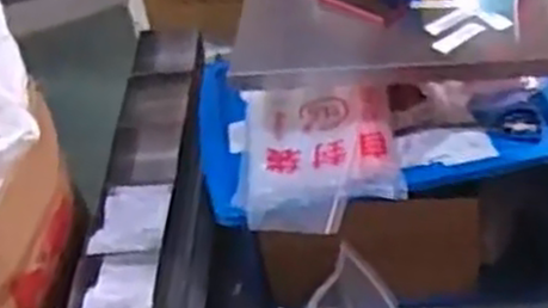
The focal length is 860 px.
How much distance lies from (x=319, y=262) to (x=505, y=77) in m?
0.468

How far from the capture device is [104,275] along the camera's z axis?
1411 mm

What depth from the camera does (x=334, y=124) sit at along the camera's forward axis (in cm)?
147.2

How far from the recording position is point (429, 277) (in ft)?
5.419

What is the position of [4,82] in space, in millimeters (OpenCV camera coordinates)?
(-423, -115, 1409)

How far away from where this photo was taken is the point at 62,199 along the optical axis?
1.482 meters

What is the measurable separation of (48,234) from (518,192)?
2.781 ft

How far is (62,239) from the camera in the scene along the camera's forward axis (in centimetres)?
148.9

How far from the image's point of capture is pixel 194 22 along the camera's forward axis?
2.022 metres

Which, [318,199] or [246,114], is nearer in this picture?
[318,199]

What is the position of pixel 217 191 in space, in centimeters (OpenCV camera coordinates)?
(-9.0, 6.0, 144.6)

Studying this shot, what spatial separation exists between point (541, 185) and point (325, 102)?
0.459m

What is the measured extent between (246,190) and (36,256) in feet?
1.116

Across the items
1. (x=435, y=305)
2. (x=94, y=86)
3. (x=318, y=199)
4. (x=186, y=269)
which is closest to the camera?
(x=318, y=199)

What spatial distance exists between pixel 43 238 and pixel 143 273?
176 millimetres

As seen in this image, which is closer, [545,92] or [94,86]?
[545,92]

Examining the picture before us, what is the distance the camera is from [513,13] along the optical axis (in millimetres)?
1407

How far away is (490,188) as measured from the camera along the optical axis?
160.9 cm

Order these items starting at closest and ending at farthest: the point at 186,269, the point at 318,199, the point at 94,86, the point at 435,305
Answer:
the point at 318,199 < the point at 186,269 < the point at 435,305 < the point at 94,86

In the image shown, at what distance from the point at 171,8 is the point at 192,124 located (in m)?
0.507

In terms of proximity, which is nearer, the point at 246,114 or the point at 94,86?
the point at 246,114

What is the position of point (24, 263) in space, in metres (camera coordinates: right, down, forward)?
(-0.376, 0.163, 1.383)

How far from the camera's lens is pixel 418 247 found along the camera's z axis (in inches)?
63.70
